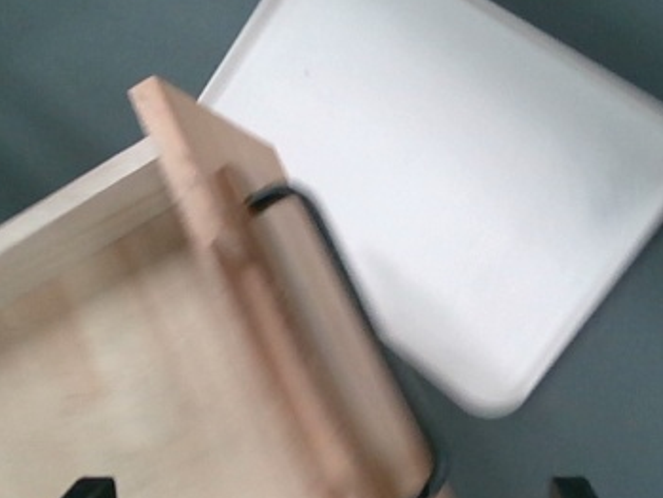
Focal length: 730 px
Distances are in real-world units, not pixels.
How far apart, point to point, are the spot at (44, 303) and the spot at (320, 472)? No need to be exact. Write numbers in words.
Twenty-four centimetres
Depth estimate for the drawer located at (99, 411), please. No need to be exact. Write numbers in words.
Forty centimetres
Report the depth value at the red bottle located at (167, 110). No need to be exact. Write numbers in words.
Not found
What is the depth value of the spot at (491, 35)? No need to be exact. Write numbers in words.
Fifty-nine centimetres
